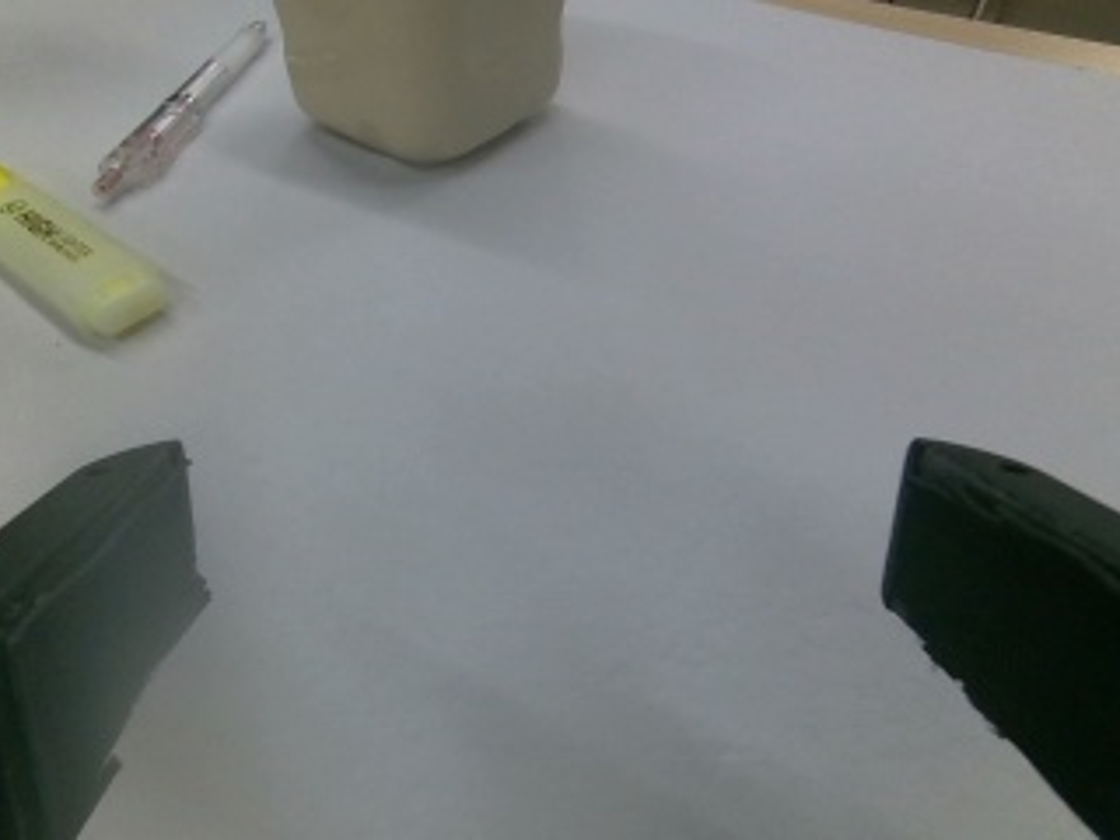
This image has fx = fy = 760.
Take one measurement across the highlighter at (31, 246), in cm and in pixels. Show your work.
Physical size ≈ 2.9 cm
Endpoints: (9, 279), (63, 201)
Apparent size = √((63 − 9)² + (279 − 201)²) = 95 px
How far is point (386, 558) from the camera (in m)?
0.154
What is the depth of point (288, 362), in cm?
19.5
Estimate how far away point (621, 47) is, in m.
0.331
